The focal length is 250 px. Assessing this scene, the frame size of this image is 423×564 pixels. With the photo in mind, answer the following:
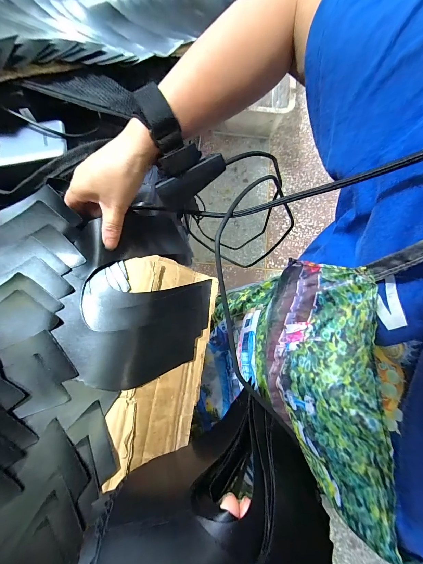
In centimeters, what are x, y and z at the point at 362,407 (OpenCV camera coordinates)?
(9.4, 7.8, 15.8)

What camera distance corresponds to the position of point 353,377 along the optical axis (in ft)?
0.551

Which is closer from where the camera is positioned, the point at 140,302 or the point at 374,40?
the point at 374,40

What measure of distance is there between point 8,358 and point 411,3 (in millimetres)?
406

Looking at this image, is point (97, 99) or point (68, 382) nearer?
point (68, 382)

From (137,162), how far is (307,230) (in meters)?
1.046

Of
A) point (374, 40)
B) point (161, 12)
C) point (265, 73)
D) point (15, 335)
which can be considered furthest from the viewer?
point (161, 12)

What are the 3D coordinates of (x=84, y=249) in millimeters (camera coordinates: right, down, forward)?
(-139, -36, 277)

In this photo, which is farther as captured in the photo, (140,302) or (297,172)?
(297,172)

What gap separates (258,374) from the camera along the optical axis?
32.6 cm

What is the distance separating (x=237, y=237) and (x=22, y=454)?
100.1cm

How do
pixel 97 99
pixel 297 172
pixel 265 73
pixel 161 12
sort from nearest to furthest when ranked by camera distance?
pixel 265 73
pixel 97 99
pixel 161 12
pixel 297 172

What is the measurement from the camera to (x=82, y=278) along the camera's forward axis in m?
0.270

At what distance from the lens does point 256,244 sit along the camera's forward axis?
1.107 meters

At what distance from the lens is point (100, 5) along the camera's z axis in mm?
354

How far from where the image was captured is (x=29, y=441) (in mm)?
230

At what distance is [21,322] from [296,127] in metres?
1.437

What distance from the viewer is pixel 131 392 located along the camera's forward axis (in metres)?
0.255

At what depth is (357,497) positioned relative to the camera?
0.171 metres

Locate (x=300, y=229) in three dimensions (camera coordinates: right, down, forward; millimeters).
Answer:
(403, -236, 1138)

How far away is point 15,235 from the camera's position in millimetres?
273

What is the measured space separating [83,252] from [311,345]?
9.75 inches

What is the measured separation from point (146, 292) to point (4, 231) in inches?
6.56
